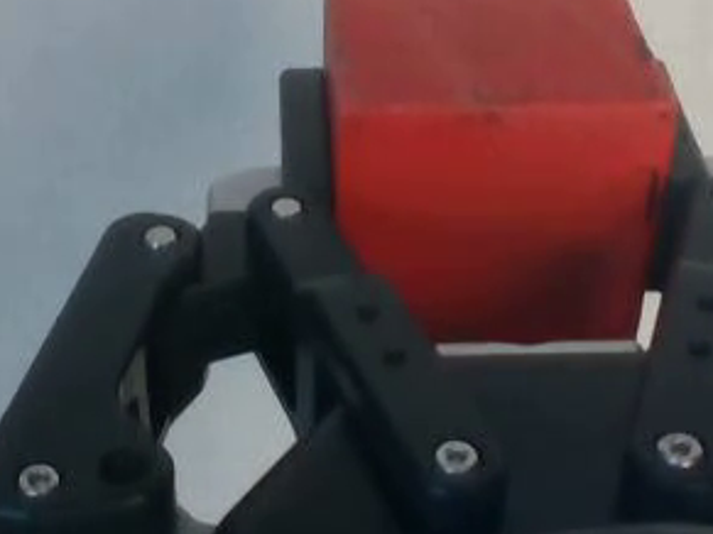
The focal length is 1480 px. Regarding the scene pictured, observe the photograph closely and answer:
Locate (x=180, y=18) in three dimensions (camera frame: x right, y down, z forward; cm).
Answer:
(-4.3, -6.1, 36.8)

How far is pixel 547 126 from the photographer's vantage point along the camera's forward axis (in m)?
0.183

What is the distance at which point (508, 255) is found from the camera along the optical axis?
192mm

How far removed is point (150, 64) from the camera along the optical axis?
0.375 metres

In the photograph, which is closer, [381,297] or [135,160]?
[381,297]

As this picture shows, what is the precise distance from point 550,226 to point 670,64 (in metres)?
0.200

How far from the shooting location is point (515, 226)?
190 millimetres

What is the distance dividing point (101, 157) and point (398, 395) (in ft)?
0.845

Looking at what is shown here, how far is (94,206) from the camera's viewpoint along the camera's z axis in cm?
39.5

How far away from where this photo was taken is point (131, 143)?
0.386m

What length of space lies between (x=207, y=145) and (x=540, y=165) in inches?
8.30

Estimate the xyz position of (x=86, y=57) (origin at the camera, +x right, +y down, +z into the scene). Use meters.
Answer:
(-0.067, -0.052, 0.373)

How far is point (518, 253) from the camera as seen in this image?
192mm

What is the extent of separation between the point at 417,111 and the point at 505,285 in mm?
28

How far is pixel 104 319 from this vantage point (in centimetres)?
17.1

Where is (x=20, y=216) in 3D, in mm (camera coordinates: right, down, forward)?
(-90, -13, 396)

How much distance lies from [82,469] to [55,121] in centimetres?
24.5

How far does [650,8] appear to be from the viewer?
371 millimetres

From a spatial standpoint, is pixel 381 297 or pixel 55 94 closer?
pixel 381 297

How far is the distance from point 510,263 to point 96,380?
0.194ft
